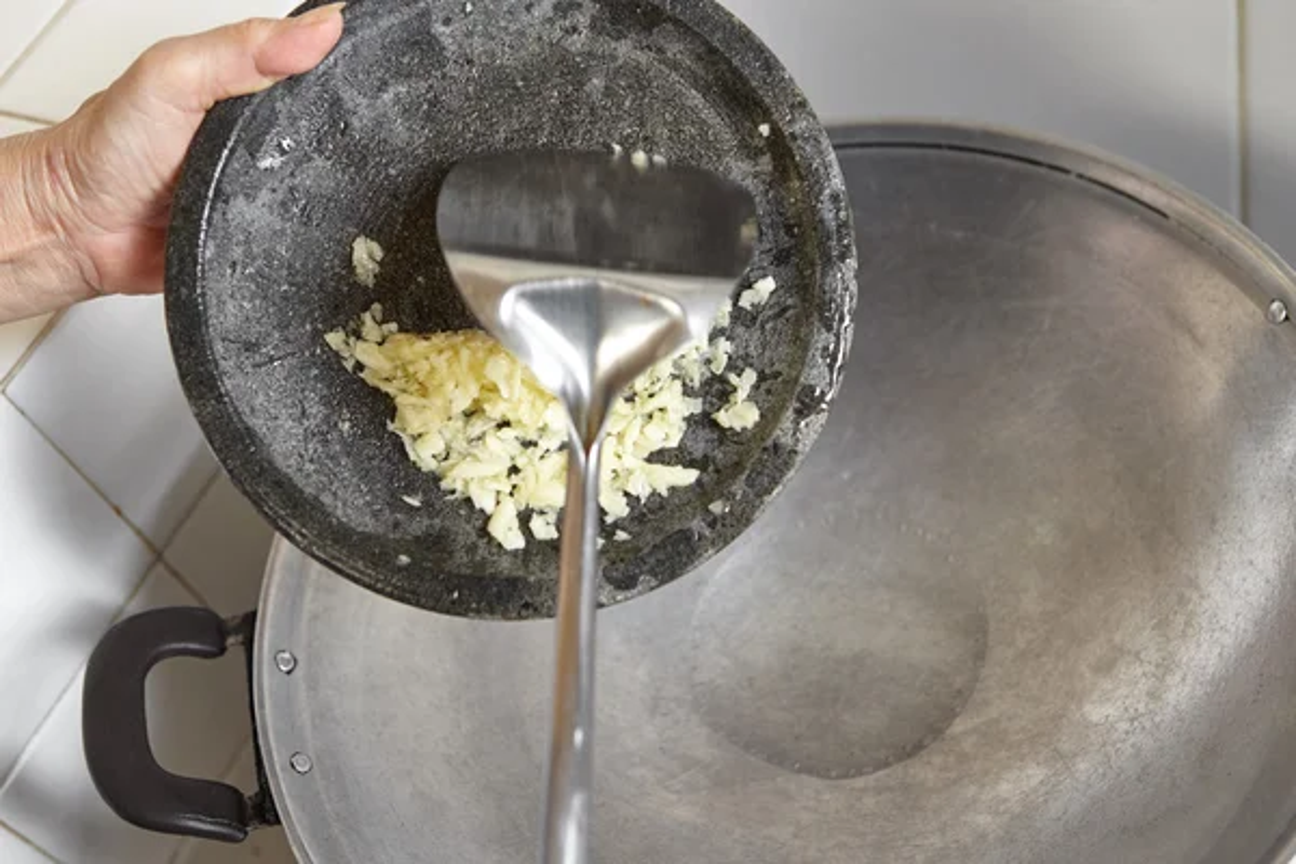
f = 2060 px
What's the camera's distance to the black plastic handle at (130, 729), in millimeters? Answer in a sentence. The black plastic handle at (130, 729) lies at roughly 850 millimeters from the camera.
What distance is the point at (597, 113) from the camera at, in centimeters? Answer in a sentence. The point at (597, 113) sits 81.4 centimeters from the camera.
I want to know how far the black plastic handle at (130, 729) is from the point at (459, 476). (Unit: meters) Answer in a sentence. Going straight from the black plastic handle at (130, 729) to the point at (459, 476) covers 0.182 meters.
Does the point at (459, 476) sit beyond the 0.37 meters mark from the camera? Yes
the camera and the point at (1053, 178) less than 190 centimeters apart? Yes
